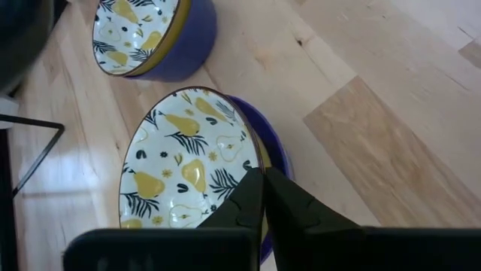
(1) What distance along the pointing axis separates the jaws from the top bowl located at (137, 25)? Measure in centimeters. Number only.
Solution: 18.4
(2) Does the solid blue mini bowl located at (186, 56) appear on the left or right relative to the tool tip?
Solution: left
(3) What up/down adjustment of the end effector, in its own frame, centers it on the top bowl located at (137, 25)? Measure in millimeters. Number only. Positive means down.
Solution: -80
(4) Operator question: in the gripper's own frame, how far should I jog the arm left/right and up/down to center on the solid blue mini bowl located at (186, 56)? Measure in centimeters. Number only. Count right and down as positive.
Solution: [-5.9, -5.0]
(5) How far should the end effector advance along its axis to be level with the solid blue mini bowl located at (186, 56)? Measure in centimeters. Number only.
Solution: 12.2
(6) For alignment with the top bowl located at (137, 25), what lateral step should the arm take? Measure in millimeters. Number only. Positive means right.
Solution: -121
